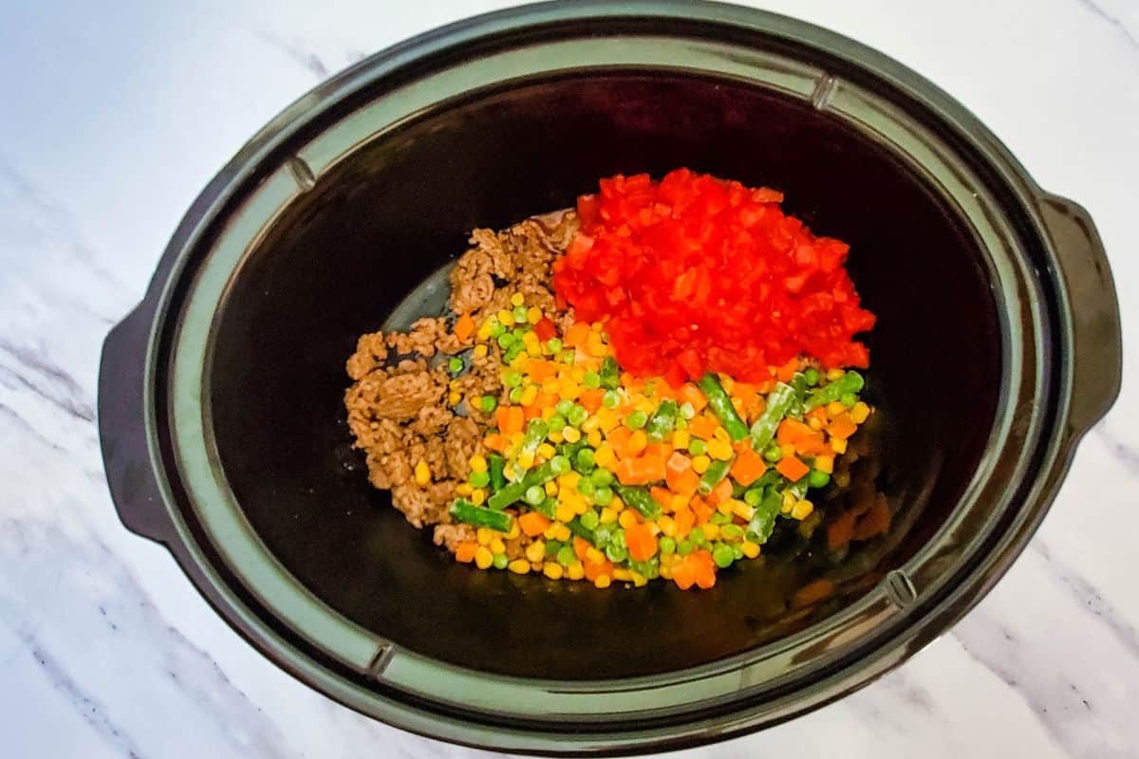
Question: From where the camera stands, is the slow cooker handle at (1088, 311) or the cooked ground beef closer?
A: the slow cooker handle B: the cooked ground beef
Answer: A

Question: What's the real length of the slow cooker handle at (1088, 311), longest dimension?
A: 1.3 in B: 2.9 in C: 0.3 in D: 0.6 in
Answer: B

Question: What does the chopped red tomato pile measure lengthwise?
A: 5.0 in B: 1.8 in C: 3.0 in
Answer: A

